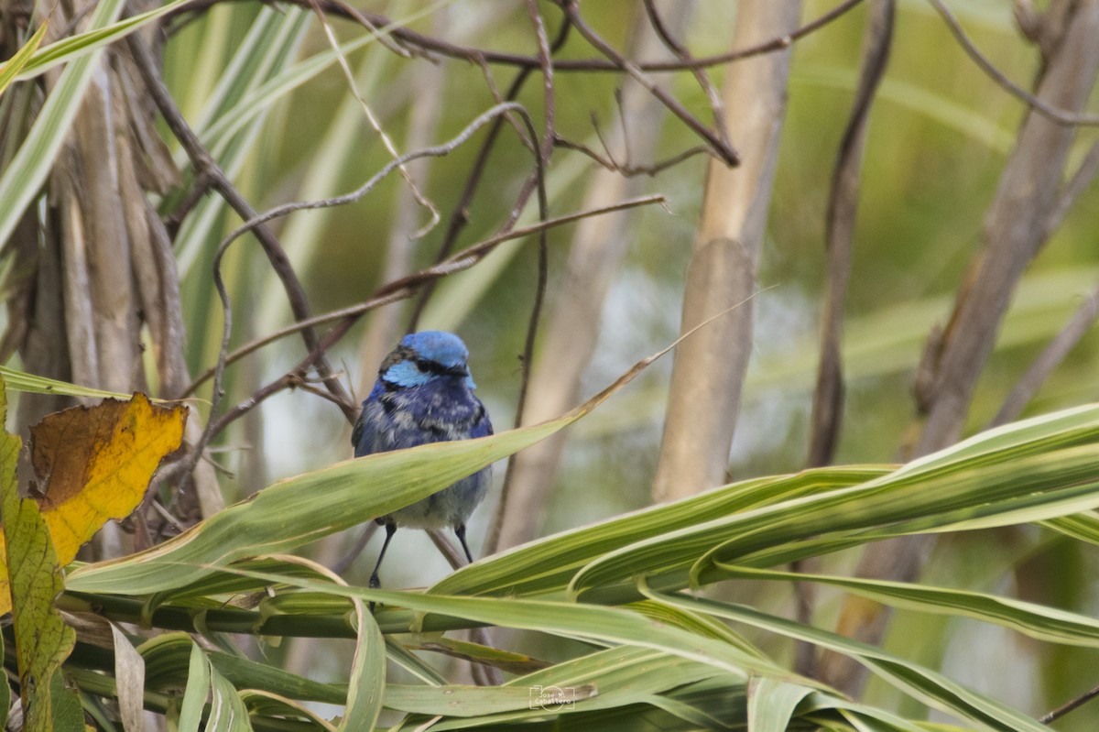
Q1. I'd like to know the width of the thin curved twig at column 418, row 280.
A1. roughly 4 millimeters

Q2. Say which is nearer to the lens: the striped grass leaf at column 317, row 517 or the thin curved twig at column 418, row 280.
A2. The striped grass leaf, by the look of it.

